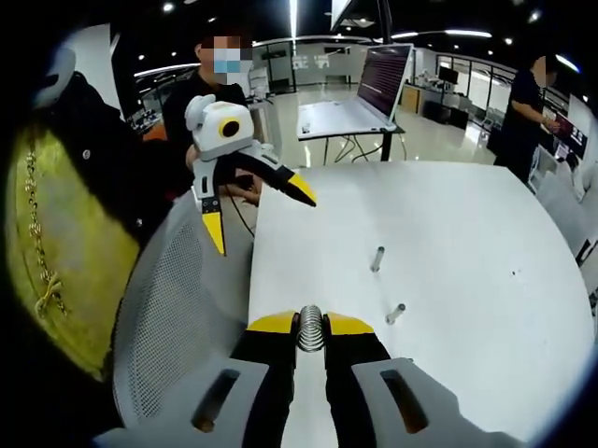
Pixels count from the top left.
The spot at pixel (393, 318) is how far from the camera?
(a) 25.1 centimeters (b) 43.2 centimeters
(a) 25.1 centimeters

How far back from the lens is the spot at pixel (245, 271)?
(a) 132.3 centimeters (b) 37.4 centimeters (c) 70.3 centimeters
(b) 37.4 centimeters

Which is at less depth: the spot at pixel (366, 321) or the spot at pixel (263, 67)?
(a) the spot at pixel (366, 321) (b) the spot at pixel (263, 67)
(a) the spot at pixel (366, 321)

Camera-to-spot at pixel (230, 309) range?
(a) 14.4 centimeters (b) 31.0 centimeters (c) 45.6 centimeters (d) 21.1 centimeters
(b) 31.0 centimeters

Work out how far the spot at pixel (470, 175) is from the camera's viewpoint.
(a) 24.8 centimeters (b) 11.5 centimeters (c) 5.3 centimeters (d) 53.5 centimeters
(d) 53.5 centimeters

